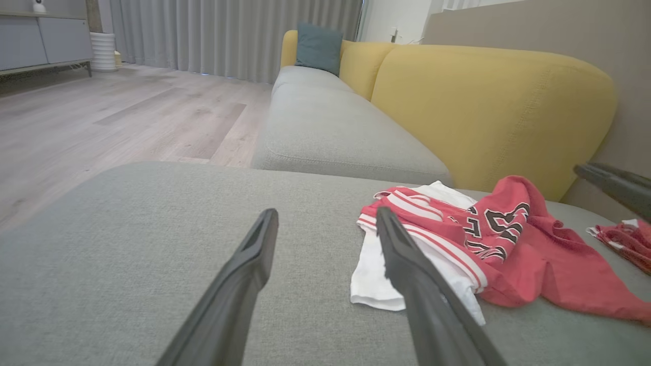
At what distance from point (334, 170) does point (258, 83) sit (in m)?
3.12

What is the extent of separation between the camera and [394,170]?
0.65 metres

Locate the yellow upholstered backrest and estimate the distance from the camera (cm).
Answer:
[487, 102], 66.2 cm

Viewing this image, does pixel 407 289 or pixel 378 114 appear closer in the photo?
pixel 407 289

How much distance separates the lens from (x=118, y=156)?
3.618ft

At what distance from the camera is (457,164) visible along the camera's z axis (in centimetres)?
74.7

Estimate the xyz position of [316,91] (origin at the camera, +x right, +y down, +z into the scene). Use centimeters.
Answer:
(-4.5, -51.0, 123.0)

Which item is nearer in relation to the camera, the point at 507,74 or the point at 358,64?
the point at 507,74

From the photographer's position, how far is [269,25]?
3065 millimetres

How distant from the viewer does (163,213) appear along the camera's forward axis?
291 mm

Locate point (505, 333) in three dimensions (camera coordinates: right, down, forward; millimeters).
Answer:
(167, 129, 223)

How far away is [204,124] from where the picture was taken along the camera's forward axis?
64.24 inches

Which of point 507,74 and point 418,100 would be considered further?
point 418,100

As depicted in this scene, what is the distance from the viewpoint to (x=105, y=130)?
129.3cm

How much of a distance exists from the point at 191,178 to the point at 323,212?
0.694 feet

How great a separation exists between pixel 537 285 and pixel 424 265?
26.7 cm

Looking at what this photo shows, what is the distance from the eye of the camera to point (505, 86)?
24.32 inches

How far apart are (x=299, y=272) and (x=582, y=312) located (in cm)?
31.2
